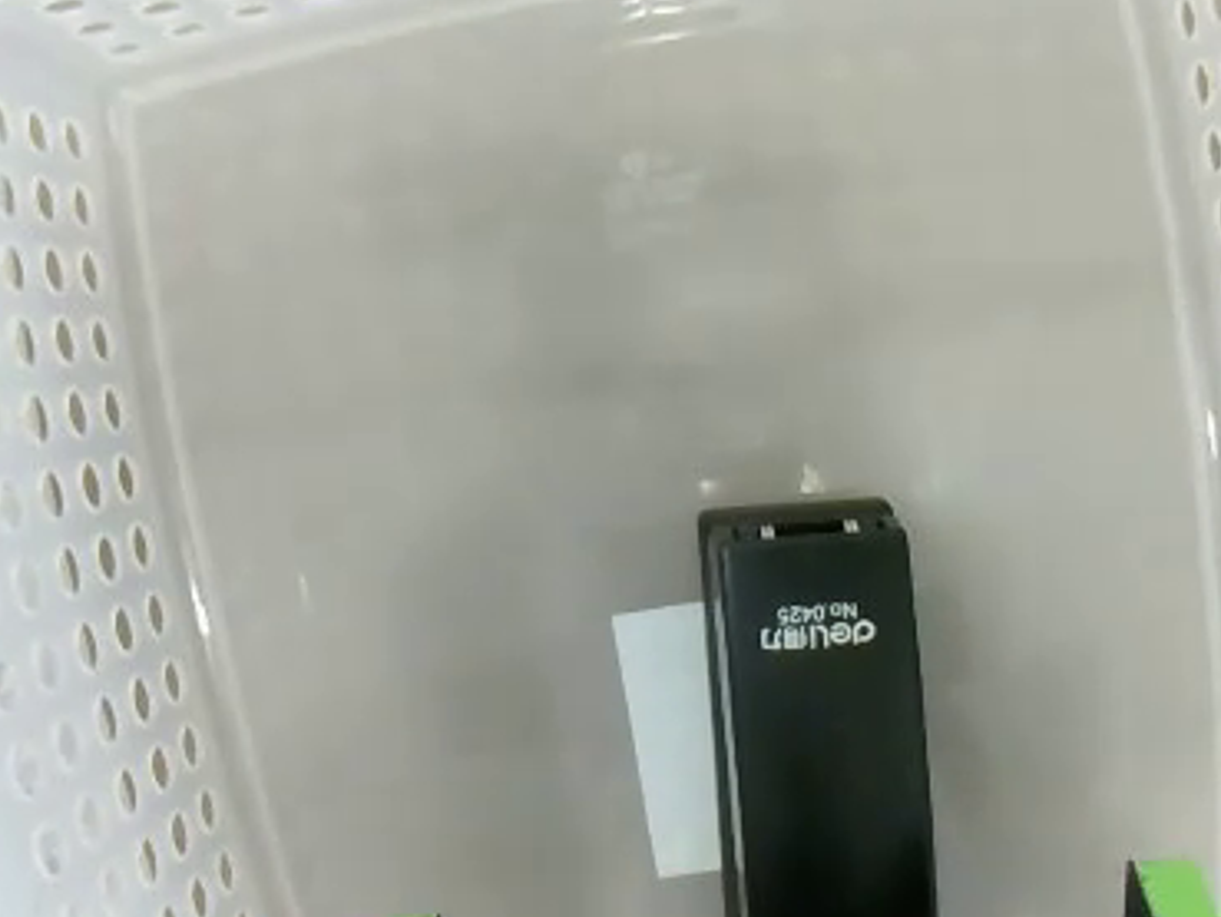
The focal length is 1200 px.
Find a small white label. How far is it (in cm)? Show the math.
Pixel: (673, 746)
Endpoints: (657, 609), (680, 876)
Span in pixels = sqrt((680 - 657)^2 + (876 - 609)^2) = 268 px
Physical span ≈ 5.0 cm
Depth = focal length * physical span / span in pixels = 1200 * 5.0 / 268 = 22.4 cm
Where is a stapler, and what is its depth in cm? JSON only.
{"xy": [825, 882], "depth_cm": 16.7}
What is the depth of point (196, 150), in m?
0.19
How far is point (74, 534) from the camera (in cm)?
17.3
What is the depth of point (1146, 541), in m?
0.20
